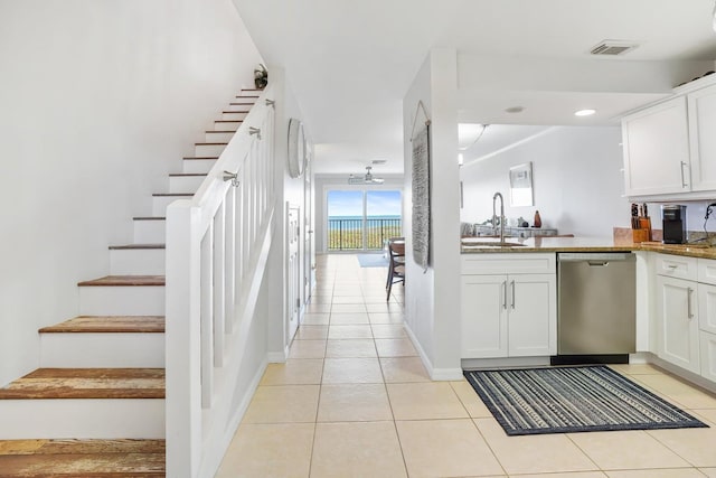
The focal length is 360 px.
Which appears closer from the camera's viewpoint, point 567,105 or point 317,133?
point 567,105

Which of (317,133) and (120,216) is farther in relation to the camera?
(317,133)

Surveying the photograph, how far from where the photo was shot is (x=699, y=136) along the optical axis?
104 inches

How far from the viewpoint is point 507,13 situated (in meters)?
2.22

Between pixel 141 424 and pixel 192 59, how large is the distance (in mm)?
3277

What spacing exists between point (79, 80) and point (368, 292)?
4.46 meters

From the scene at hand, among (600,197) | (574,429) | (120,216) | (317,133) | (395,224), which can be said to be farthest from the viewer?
(395,224)

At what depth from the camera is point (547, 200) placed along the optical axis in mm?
5586

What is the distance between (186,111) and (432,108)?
225 centimetres

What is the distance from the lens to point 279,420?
2059 mm

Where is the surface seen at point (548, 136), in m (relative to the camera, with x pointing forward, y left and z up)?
(5.50, -2.95, 1.59)

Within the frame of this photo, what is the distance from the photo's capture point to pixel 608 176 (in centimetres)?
427

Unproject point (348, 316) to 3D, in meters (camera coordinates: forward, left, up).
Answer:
(4.35, 0.12, -0.94)

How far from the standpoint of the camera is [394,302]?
5031 mm

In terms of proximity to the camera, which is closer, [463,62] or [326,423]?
[326,423]

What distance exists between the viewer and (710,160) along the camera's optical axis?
2.58 meters

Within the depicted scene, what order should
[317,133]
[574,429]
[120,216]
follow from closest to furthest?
[574,429] < [120,216] < [317,133]

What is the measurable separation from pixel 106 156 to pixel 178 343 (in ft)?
5.28

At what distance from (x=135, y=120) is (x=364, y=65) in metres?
1.79

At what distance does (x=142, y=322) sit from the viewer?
6.15 ft

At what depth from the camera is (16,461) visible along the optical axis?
1.42 m

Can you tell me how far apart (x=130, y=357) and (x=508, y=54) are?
10.5 ft

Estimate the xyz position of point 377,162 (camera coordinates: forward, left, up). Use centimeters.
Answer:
(820, -45, 175)
